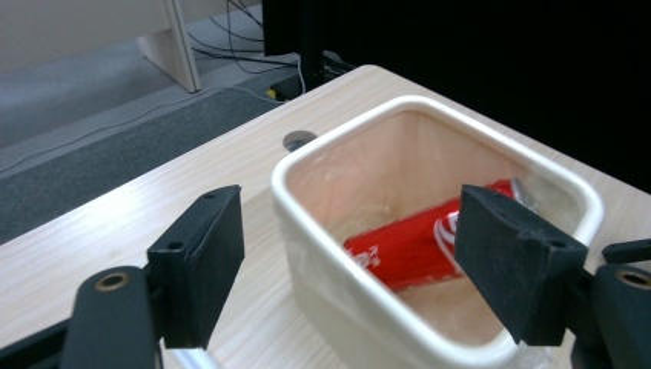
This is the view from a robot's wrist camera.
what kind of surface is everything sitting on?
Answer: a light wood-look desk
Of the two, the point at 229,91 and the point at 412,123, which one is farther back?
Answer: The point at 229,91
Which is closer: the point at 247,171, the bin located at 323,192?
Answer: The bin located at 323,192
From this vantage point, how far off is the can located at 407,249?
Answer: 10 inches
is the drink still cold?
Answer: i can't tell its temperature from a photo.
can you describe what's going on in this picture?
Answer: two dark gripper fingers are held over a pale desk, with one of them at a cream plastic bin that has a red can lying inside. part of something white shows at the bottom edge. behind the desk there's a grey floor with some loose cables and a big black area on the right.
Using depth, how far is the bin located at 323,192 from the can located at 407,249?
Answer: 3 inches
